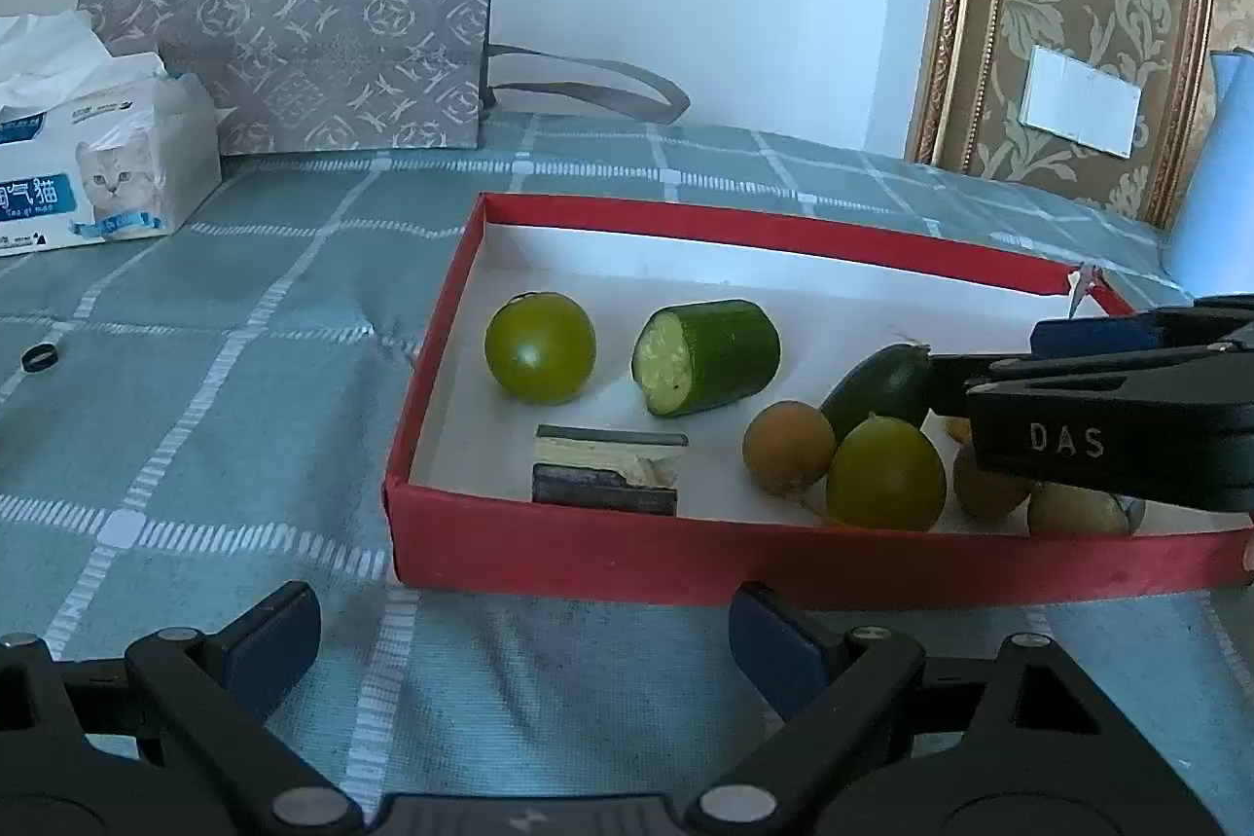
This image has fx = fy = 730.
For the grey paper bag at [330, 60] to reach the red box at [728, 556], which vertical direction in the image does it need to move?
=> down
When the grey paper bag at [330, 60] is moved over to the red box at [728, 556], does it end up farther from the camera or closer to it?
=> closer
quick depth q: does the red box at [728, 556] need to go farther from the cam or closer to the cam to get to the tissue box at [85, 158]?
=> farther
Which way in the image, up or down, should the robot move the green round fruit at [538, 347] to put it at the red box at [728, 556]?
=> down
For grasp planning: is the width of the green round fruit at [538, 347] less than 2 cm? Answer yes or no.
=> no
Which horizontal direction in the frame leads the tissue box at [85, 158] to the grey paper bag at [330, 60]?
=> right
